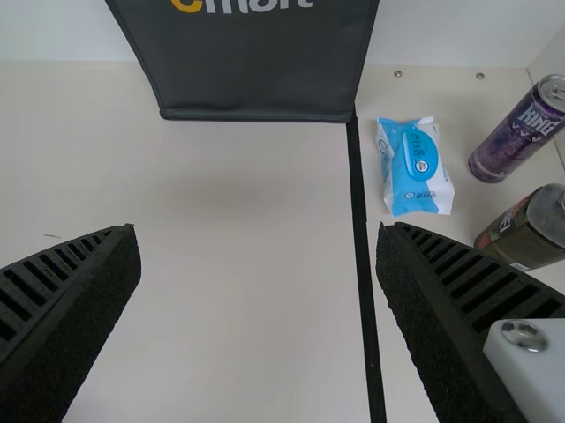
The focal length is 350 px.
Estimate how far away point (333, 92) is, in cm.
49.1
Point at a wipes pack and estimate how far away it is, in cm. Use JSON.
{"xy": [418, 185], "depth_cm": 43.9}
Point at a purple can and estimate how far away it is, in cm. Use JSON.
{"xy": [536, 119], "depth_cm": 38.0}
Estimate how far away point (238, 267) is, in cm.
44.4
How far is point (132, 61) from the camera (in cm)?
59.1
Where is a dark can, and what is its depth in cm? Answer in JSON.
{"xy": [524, 238], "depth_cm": 35.5}
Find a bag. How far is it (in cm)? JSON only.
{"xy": [218, 59], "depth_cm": 43.9}
